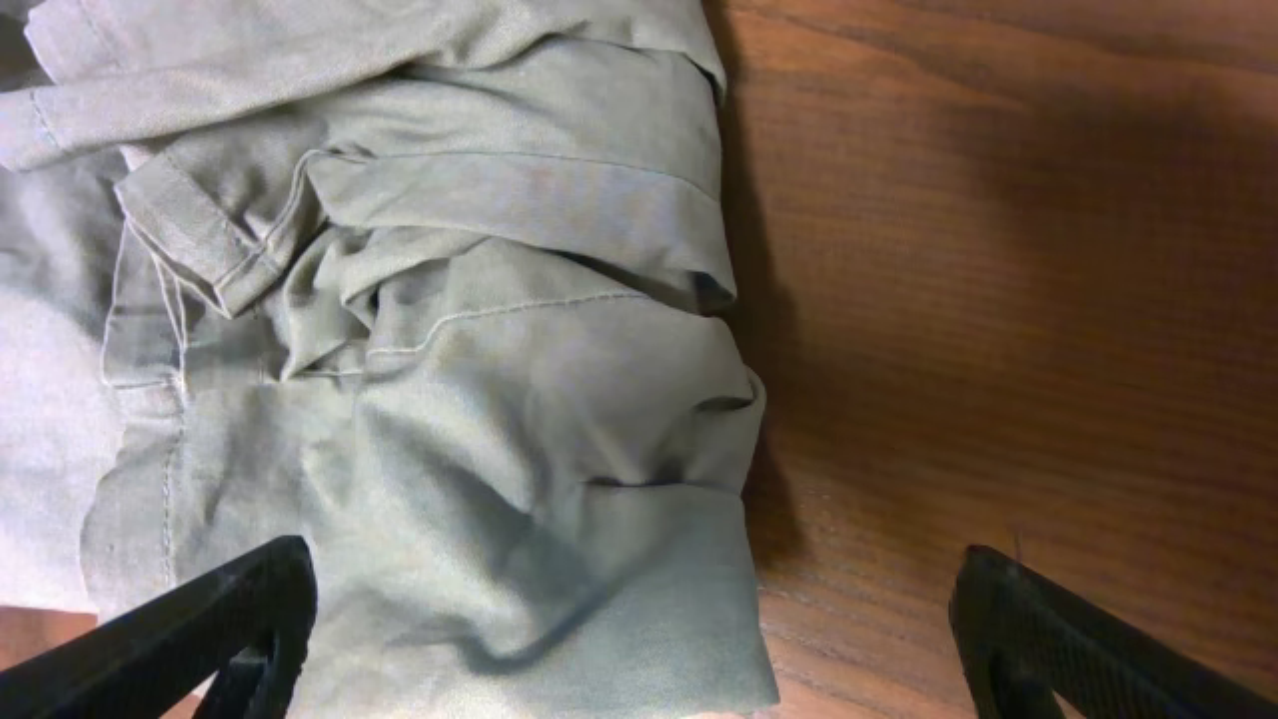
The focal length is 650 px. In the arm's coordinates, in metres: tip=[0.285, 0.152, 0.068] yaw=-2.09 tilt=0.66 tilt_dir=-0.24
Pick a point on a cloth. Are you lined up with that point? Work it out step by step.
Cloth: at (432, 382)
Where the gripper would land if lowered straight down: (681, 558)
Error right in the picture ≈ -0.060 m
Error up in the picture ≈ 0.041 m
Picture right, in the arm's axes = (cos(yaw), sin(yaw)) = (cos(-2.09), sin(-2.09)) = (-0.496, -0.868)
Picture up, in the arm's axes = (-sin(yaw), cos(yaw)) = (0.868, -0.496)
Move = error right × picture right + error up × picture up = -0.060 × (-0.496, -0.868) + 0.041 × (0.868, -0.496) = (0.065, 0.032) m
Goal = tip + move = (0.285, 0.152) + (0.065, 0.032) = (0.350, 0.184) m
Distance to move = √(0.065² + 0.032²) = 0.072 m
Lined up (within 0.02 m)? 0.072 ≥ 0.02, so no
